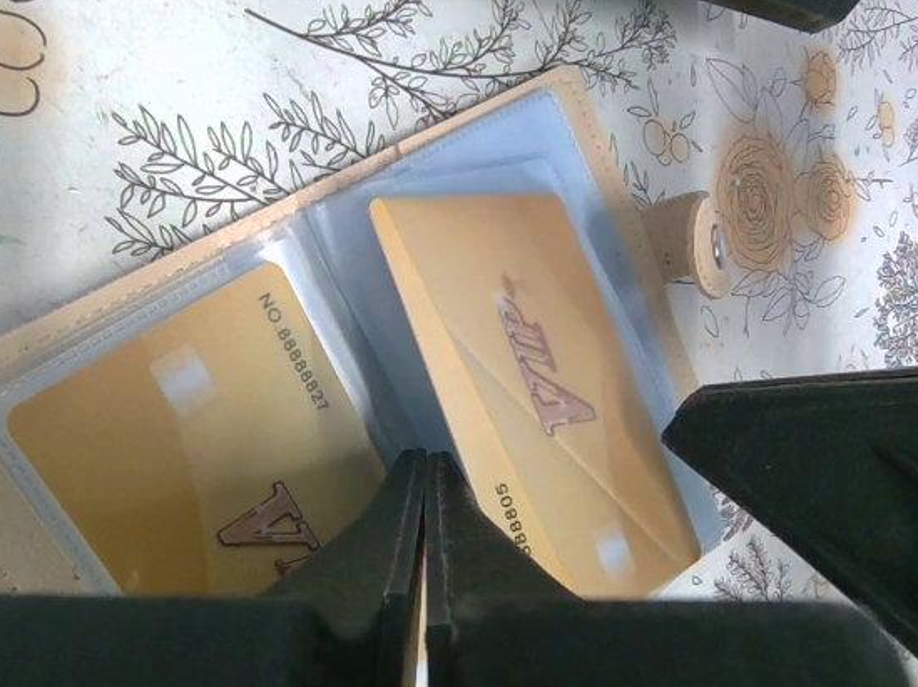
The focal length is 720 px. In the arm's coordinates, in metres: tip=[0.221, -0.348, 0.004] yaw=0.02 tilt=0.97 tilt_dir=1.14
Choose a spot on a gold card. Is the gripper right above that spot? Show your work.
Gold card: at (199, 450)
Where the gripper would land: (426, 465)
Error right in the image ~ -0.048 m
Error up in the image ~ 0.007 m
Image right, in the arm's axes = (cos(yaw), sin(yaw)) = (cos(0.02), sin(0.02)) = (1.000, 0.020)
Image up, in the arm's axes = (-sin(yaw), cos(yaw)) = (-0.020, 1.000)
Move = error right * image right + error up * image up = -0.048 * (1.000, 0.020) + 0.007 * (-0.020, 1.000) = (-0.048, 0.006) m
Goal = tip + move = (0.221, -0.348) + (-0.048, 0.006) = (0.173, -0.342) m
Distance to move = sqrt((-0.048)**2 + 0.006**2) = 0.048 m
Lined up (within 0.02 m)? 0.048 >= 0.02, so no
